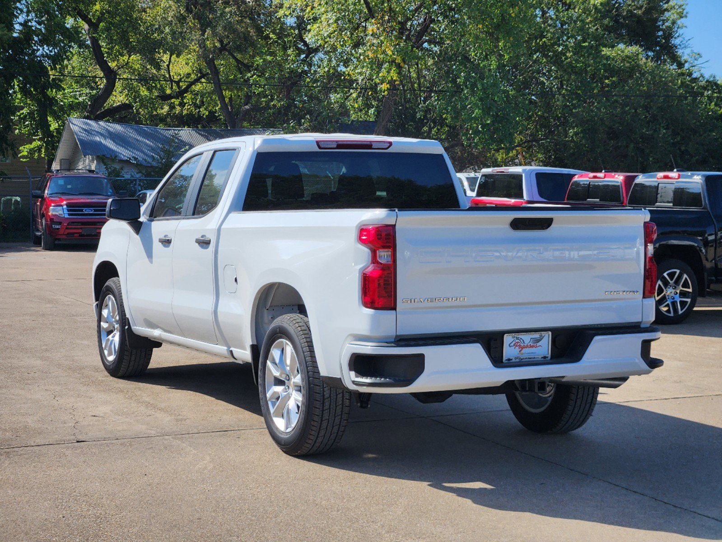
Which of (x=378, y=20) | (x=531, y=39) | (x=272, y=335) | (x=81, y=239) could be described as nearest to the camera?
(x=272, y=335)

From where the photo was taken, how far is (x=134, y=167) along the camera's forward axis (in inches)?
1668

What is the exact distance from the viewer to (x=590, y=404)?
612cm

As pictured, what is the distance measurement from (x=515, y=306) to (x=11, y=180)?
36175 millimetres

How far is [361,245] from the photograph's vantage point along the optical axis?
4.83 meters

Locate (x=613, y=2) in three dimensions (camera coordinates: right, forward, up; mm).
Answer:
(15232, 54125, 16226)

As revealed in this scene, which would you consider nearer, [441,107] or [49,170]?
[441,107]

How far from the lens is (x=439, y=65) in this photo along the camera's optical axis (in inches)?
1427

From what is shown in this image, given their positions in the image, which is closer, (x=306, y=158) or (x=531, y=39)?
(x=306, y=158)

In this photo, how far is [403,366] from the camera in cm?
481

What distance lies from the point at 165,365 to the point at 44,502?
415 centimetres

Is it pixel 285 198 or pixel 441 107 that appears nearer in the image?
pixel 285 198

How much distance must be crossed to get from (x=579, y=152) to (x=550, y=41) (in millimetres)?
5682

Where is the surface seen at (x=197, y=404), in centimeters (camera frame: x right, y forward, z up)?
(-129, 704, -105)

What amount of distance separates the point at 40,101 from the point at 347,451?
33.6m

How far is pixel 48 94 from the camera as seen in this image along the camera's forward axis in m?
36.5

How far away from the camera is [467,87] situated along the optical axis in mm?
36125

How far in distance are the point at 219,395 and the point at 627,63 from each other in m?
42.4

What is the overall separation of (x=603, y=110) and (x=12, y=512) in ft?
138

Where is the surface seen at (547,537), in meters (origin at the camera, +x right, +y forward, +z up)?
(0.89, 4.28, -1.27)

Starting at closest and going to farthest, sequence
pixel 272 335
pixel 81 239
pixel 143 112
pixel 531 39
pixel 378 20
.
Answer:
pixel 272 335
pixel 81 239
pixel 378 20
pixel 531 39
pixel 143 112

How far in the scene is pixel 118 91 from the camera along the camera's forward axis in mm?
53344

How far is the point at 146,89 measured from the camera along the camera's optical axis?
5178 cm
